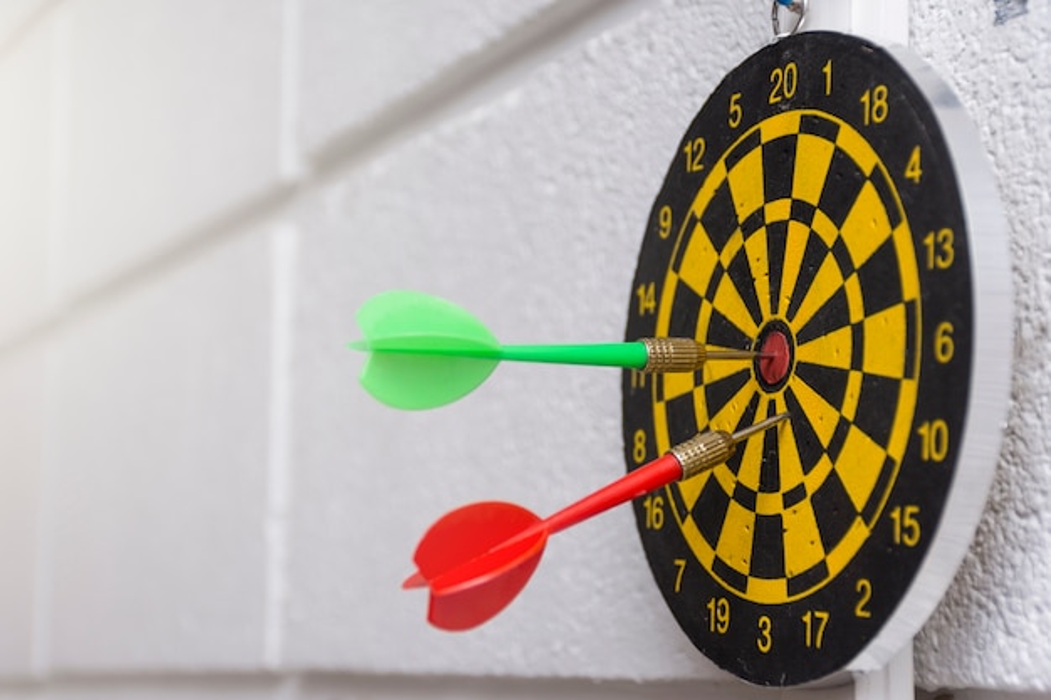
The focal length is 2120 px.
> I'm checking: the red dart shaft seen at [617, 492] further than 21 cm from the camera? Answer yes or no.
yes
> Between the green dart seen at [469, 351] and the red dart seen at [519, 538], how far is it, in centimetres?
around 4.7 cm
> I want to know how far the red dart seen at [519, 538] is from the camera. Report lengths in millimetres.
around 509 mm
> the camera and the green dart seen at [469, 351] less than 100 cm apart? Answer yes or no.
yes
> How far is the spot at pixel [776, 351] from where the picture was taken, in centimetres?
around 52.3 cm
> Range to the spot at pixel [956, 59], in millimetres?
around 536 mm
